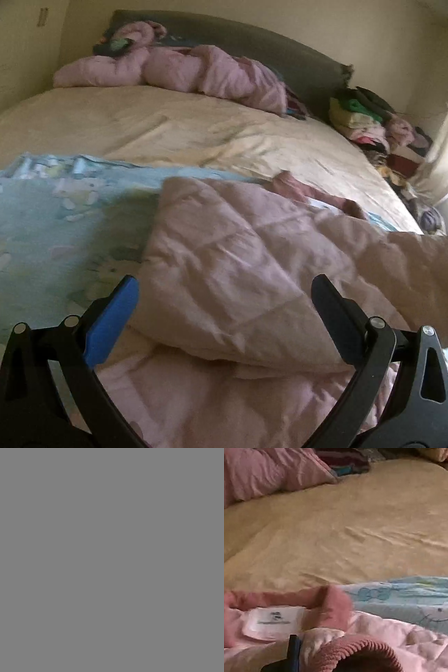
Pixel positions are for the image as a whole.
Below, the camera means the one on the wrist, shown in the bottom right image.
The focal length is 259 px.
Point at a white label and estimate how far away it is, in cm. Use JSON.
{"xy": [274, 619], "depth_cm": 39.0}
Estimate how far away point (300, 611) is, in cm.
39.2
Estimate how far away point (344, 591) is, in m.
0.428
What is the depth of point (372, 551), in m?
0.562
